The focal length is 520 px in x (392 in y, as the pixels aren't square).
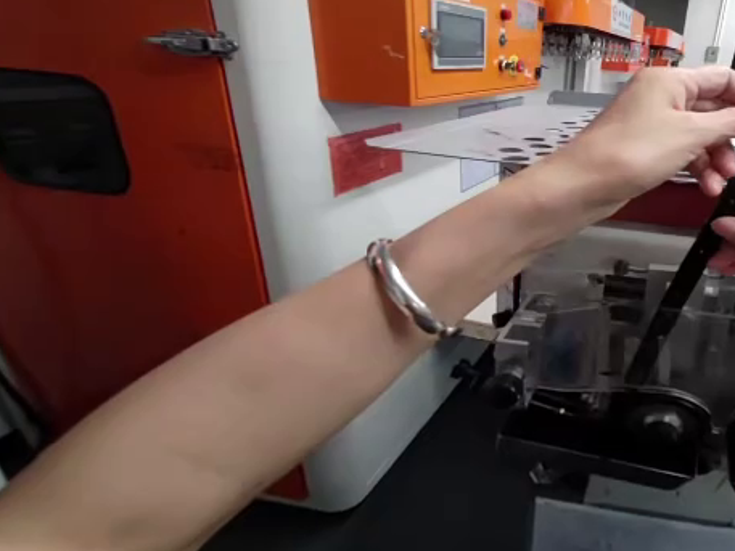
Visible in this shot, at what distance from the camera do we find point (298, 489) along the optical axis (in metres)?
1.605

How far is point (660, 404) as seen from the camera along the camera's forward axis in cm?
35.9

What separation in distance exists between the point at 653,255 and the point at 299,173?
0.780 meters

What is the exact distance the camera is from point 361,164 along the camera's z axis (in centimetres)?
108.6

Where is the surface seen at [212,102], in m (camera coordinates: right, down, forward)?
(-0.232, -0.364, 0.967)

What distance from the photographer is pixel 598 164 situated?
181 millimetres

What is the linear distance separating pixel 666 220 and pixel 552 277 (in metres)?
0.103

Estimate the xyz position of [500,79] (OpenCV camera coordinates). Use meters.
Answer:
(0.235, -0.551, 1.072)

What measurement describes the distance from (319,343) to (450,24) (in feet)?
2.775

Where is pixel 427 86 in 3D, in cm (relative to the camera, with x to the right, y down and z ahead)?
(6.8, -40.1, 85.3)

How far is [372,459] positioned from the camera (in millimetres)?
1482

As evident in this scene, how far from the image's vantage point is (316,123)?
965 mm

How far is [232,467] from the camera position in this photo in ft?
0.785

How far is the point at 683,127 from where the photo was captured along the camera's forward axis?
0.572 feet

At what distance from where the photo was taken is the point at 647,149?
177mm
